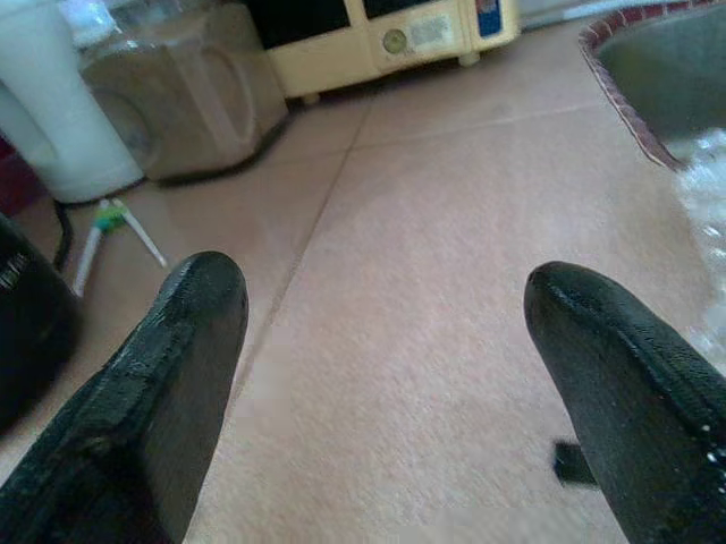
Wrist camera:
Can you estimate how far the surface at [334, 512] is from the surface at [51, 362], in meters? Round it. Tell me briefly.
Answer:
Approximately 0.18 m.
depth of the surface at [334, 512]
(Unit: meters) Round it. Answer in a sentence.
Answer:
That's 0.14 m.
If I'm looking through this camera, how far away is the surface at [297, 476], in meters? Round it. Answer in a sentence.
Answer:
That's 0.16 m.
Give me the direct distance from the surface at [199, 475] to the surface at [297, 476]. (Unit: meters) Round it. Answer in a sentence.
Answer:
The distance is about 0.09 m.
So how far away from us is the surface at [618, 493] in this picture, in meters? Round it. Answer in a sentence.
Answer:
That's 0.07 m.
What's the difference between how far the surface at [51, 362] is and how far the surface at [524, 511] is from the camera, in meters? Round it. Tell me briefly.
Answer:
Just about 0.10 m.
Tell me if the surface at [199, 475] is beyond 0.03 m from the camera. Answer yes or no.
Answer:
yes
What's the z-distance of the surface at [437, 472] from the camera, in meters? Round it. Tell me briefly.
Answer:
Somewhere near 0.14 m.
